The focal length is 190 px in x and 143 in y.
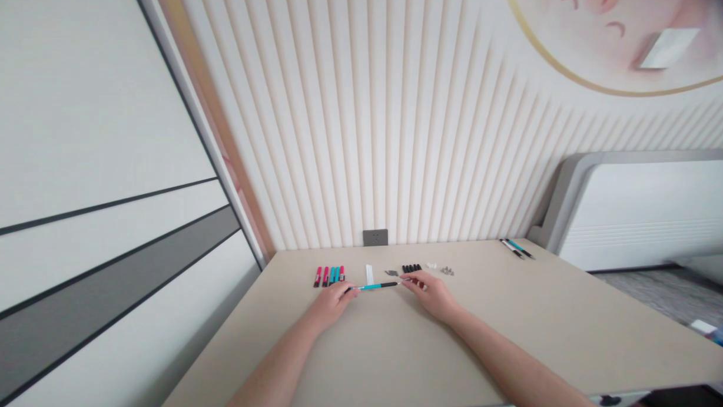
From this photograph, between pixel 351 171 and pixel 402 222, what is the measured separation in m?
0.290

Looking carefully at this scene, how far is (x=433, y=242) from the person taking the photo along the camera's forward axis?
70.0 cm

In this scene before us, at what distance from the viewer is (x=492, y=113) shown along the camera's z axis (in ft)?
1.559

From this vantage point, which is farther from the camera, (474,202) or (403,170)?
(474,202)

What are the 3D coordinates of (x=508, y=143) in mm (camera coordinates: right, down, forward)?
(433, -232, 521)

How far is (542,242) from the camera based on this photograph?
0.651 meters

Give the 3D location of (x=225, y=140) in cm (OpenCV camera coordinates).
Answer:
(-34.3, -21.1, 48.9)

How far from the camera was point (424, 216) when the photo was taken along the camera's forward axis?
644 mm

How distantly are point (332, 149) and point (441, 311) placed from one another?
0.549m

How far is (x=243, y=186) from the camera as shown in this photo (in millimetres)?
561

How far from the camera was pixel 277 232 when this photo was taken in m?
0.654

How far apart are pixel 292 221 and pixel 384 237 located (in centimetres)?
32.0

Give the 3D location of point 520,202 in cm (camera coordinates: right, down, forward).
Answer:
(56.4, -0.3, 62.9)

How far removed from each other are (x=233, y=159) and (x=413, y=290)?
61.7cm

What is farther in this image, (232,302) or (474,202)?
(474,202)

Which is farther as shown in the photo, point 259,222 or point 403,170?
point 259,222

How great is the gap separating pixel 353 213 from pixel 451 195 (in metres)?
0.337

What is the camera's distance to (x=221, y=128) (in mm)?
469

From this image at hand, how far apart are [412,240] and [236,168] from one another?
2.097ft

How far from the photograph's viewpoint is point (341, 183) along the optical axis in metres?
0.566

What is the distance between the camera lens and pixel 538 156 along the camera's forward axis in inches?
21.48
